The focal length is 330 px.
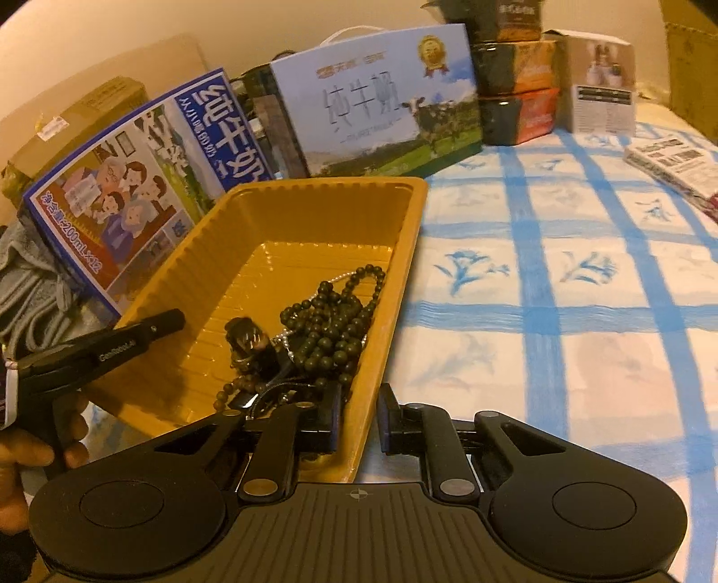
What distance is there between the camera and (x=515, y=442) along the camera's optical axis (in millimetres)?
74

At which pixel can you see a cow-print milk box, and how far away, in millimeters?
(381, 112), 325 millimeters

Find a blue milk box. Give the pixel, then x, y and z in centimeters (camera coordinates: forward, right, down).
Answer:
(134, 202), at (24.4, -20.4, -9.7)

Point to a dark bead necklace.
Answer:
(332, 323)

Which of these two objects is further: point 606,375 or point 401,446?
point 606,375

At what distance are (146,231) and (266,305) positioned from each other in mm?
138

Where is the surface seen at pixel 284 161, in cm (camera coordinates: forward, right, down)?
(36.7, -8.9, -17.7)

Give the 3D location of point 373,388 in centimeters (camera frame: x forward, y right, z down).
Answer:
(14.3, 0.7, 3.4)

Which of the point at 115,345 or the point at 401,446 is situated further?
the point at 115,345

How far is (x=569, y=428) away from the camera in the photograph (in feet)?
0.516

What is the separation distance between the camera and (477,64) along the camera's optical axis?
0.352 meters

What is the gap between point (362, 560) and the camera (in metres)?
0.040

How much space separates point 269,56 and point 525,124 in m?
1.034

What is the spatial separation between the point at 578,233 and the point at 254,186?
322 millimetres

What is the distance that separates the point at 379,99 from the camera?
315mm

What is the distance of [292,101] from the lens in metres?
0.273

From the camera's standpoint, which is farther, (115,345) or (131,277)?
(131,277)

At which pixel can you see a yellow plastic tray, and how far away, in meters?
(314,211), 0.314 meters

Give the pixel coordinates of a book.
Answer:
(672, 166)

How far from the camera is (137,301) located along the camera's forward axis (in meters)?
0.224

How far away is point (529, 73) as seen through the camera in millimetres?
357

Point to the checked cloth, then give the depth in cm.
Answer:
(560, 292), 22.5 cm

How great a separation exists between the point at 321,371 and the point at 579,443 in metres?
0.153
